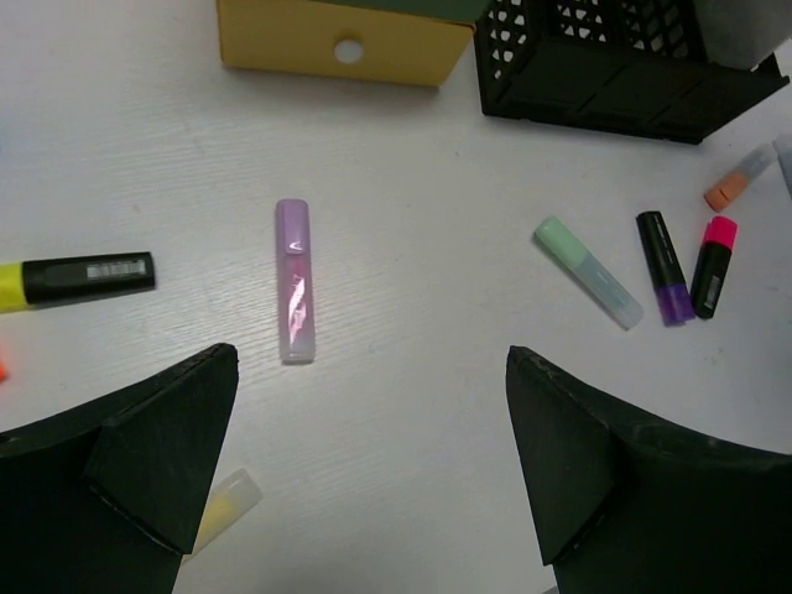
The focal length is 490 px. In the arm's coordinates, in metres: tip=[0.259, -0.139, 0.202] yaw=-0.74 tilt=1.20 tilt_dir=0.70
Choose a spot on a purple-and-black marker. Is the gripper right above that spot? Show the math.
Purple-and-black marker: pixel (665, 265)
Going straight down, the gripper lands at: (293, 406)
Gap right in the picture ~ 0.320 m
Gap up in the picture ~ 0.128 m
Picture right, in the arm's axes = (cos(yaw), sin(yaw)) = (cos(-0.74), sin(-0.74)) = (0.738, -0.674)
Picture up, in the arm's axes = (-sin(yaw), cos(yaw)) = (0.674, 0.738)
Move = gap right * picture right + gap up * picture up = 0.320 * (0.738, -0.674) + 0.128 * (0.674, 0.738) = (0.322, -0.121) m
New position = tip + move = (0.259, -0.139) + (0.322, -0.121) = (0.581, -0.260) m
Length of the move = sqrt(0.322**2 + (-0.121)**2) = 0.344 m
Lined up (within 0.02 m)? 0.344 >= 0.02, so no
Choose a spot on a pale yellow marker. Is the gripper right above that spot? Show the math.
Pale yellow marker: pixel (229, 501)
Going straight down, the gripper lands at: (293, 406)
Gap right in the picture ~ -0.037 m
Gap up in the picture ~ -0.059 m
Picture right, in the arm's axes = (cos(yaw), sin(yaw)) = (cos(-0.74), sin(-0.74)) = (0.738, -0.674)
Picture up, in the arm's axes = (-sin(yaw), cos(yaw)) = (0.674, 0.738)
Move = gap right * picture right + gap up * picture up = -0.037 * (0.738, -0.674) + (-0.059) * (0.674, 0.738) = (-0.067, -0.019) m
New position = tip + move = (0.259, -0.139) + (-0.067, -0.019) = (0.192, -0.158) m
Length of the move = sqrt((-0.067)**2 + (-0.019)**2) = 0.070 m
Lined up (within 0.02 m)? 0.070 >= 0.02, so no
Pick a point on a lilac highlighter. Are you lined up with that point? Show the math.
Lilac highlighter: pixel (295, 282)
Going straight down, the gripper lands at: (293, 406)
Gap right in the picture ~ -0.005 m
Gap up in the picture ~ 0.082 m
Picture right, in the arm's axes = (cos(yaw), sin(yaw)) = (cos(-0.74), sin(-0.74)) = (0.738, -0.674)
Picture up, in the arm's axes = (-sin(yaw), cos(yaw)) = (0.674, 0.738)
Move = gap right * picture right + gap up * picture up = -0.005 * (0.738, -0.674) + 0.082 * (0.674, 0.738) = (0.052, 0.064) m
New position = tip + move = (0.259, -0.139) + (0.052, 0.064) = (0.311, -0.075) m
Length of the move = sqrt(0.052**2 + 0.064**2) = 0.082 m
Lined up (within 0.02 m)? 0.082 >= 0.02, so no
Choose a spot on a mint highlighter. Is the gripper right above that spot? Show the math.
Mint highlighter: pixel (588, 274)
Going straight down, the gripper lands at: (293, 406)
Gap right in the picture ~ 0.237 m
Gap up in the picture ~ 0.112 m
Picture right, in the arm's axes = (cos(yaw), sin(yaw)) = (cos(-0.74), sin(-0.74)) = (0.738, -0.674)
Picture up, in the arm's axes = (-sin(yaw), cos(yaw)) = (0.674, 0.738)
Move = gap right * picture right + gap up * picture up = 0.237 * (0.738, -0.674) + 0.112 * (0.674, 0.738) = (0.250, -0.077) m
New position = tip + move = (0.259, -0.139) + (0.250, -0.077) = (0.509, -0.216) m
Length of the move = sqrt(0.250**2 + (-0.077)**2) = 0.262 m
Lined up (within 0.02 m)? 0.262 >= 0.02, so no
